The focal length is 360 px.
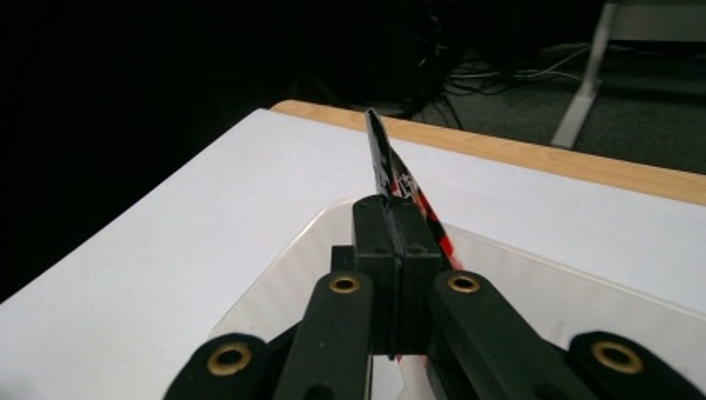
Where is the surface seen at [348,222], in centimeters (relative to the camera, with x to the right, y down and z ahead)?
(-0.2, 1.5, 24.4)

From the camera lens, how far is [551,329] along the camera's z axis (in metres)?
0.205

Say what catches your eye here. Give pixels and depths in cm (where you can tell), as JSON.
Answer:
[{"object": "thin black-and-red packet", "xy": [383, 164]}, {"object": "tray", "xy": [283, 267], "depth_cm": 21.2}]

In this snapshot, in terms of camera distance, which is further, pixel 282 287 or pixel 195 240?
pixel 195 240

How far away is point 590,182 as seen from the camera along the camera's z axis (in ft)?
1.070

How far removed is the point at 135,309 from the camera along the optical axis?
1.049 feet

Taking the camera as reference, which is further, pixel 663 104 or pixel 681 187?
pixel 663 104

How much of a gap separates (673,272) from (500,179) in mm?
146

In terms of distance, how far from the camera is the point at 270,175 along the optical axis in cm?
42.2

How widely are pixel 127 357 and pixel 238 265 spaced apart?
0.110 m

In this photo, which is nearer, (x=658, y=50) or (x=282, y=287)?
(x=282, y=287)

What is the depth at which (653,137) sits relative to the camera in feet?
4.284

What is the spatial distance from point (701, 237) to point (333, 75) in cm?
144.6

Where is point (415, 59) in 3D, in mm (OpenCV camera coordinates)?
(282, -629, 1618)

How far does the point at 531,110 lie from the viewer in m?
1.565

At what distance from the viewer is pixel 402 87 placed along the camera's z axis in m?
1.734

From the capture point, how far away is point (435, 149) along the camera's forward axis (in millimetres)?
398

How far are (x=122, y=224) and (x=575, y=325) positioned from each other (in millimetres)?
437
